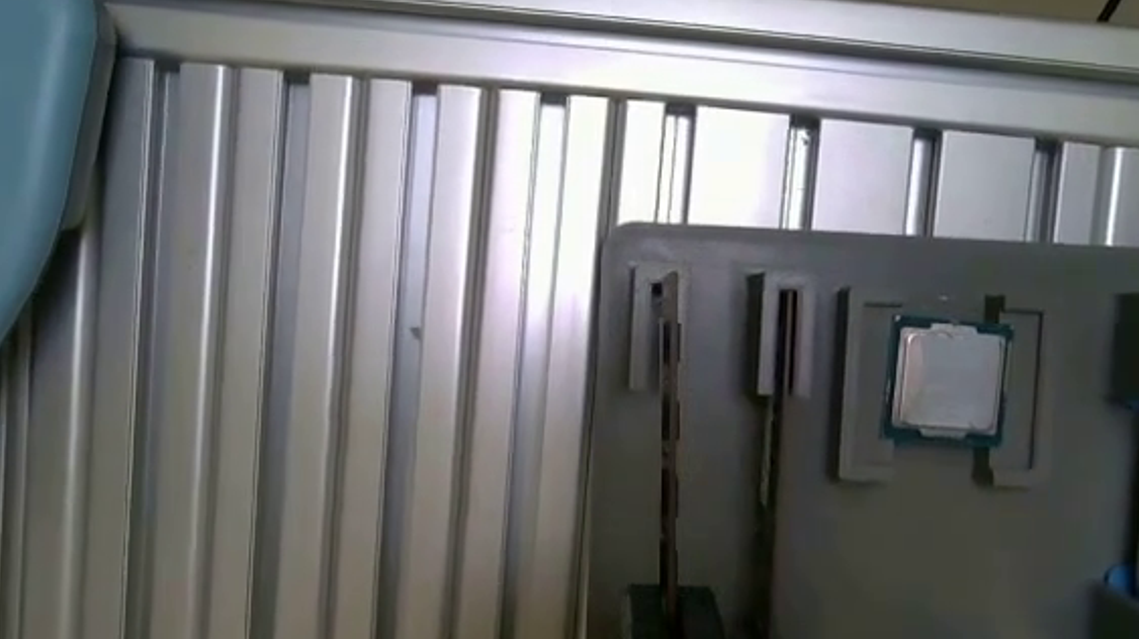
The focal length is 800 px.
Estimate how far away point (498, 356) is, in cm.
24.9
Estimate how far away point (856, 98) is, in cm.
24.8
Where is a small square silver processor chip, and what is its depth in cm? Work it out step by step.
Location: (949, 364)
Edges: (943, 440), (953, 323)
Span in pixels = √((953 − 943)² + (440 − 323)²) = 117 px
Real span ≈ 3.5 cm
Depth = focal length × real span ÷ span in pixels = 800 × 3.5 ÷ 117 = 23.9 cm
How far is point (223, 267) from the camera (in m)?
0.246
